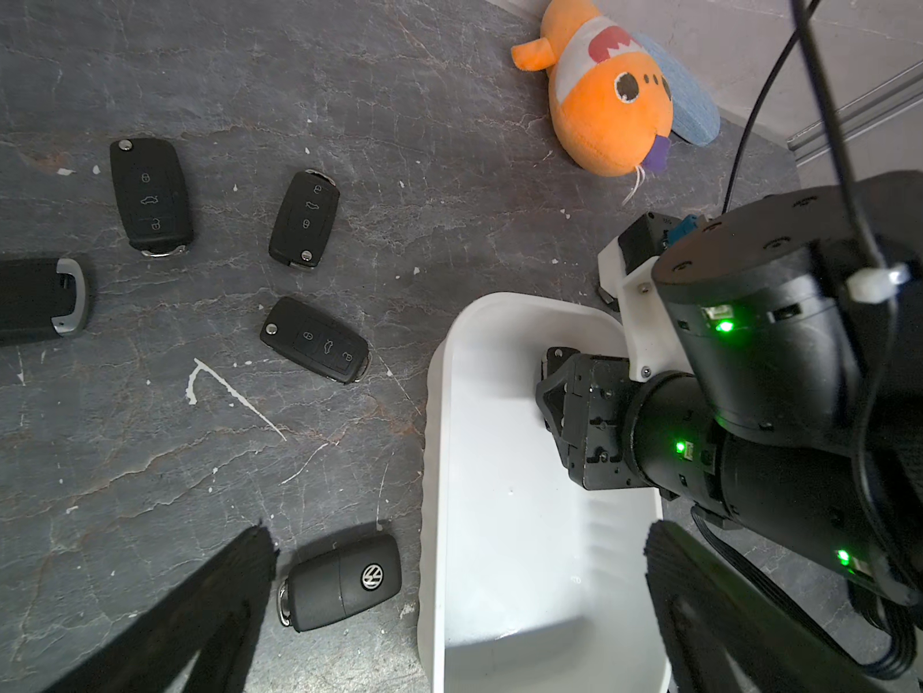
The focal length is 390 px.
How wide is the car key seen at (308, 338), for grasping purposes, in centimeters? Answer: 3.4cm, roughly.
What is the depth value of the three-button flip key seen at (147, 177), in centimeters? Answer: 22.8cm.
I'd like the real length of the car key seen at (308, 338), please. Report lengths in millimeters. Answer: Roughly 68mm at its longest.
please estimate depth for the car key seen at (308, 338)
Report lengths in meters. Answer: The car key seen at (308, 338) sits about 0.245m away.
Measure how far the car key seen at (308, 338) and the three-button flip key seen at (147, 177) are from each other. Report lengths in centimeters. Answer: Close to 12.7cm.
